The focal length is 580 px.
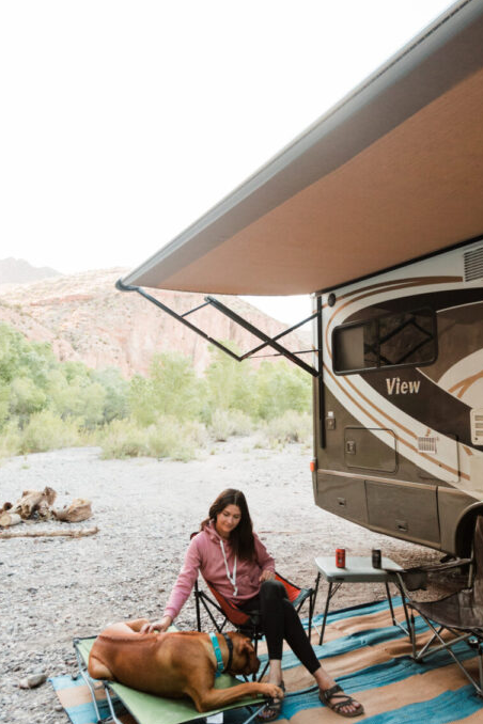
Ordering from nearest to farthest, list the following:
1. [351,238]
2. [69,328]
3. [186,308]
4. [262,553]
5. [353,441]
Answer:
[262,553], [351,238], [353,441], [69,328], [186,308]

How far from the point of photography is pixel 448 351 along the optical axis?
362 cm

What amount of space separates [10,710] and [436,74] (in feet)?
9.82

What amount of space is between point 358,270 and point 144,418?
11.9 meters

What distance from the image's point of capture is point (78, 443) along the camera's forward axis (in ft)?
49.0

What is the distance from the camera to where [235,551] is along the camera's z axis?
9.44ft

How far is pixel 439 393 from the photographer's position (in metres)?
3.68

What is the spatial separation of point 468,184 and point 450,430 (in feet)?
5.15

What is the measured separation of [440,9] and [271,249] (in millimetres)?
2152

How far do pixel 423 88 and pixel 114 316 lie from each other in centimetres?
4020

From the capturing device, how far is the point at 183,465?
11.5 metres

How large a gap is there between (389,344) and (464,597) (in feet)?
5.79

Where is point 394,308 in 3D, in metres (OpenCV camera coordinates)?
(1.11, -0.39, 4.13)

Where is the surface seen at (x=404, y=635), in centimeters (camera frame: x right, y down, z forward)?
(93, 156, 329)

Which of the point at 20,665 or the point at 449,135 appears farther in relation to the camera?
the point at 20,665

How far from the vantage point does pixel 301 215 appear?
3045mm

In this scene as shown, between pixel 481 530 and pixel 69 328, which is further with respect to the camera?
pixel 69 328

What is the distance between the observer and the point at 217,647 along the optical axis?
2.40m

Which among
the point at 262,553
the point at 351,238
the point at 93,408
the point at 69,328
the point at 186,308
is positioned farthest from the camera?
the point at 186,308

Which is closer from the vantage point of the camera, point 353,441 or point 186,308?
point 353,441

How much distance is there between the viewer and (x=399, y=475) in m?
3.97

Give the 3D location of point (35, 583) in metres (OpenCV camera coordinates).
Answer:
(-1.54, 1.66, 4.36)

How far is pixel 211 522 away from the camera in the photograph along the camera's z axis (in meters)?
2.92
